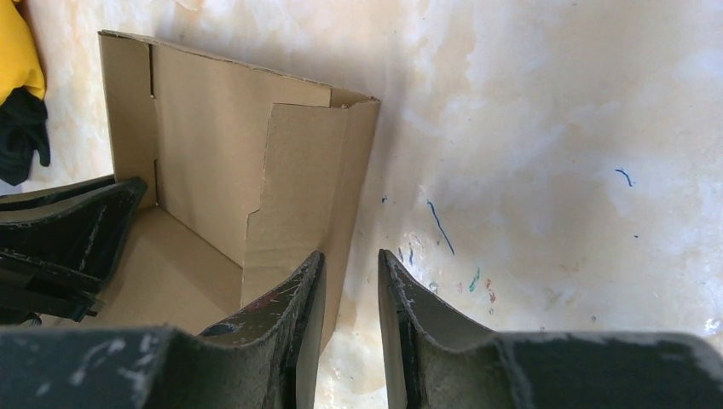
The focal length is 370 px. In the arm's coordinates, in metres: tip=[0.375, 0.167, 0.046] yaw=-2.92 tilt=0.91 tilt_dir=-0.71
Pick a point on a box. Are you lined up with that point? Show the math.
Box: pixel (242, 138)
Spot straight below the gripper: (390, 242)
Offset right in the image ≈ -0.102 m
Offset up in the image ≈ 0.047 m
Image right, in the arm's axes = (cos(yaw), sin(yaw)) = (cos(-2.92), sin(-2.92)) = (-0.976, -0.220)
Image up, in the arm's axes = (-sin(yaw), cos(yaw)) = (0.220, -0.976)
Move = offset right · image right + offset up · image up = -0.102 · (-0.976, -0.220) + 0.047 · (0.220, -0.976) = (0.110, -0.023) m
Goal = tip + move = (0.375, 0.167) + (0.110, -0.023) = (0.485, 0.144) m
Distance to move = √(0.110² + (-0.023)²) = 0.112 m
Lined up (within 0.02 m)? 0.112 ≥ 0.02, so no
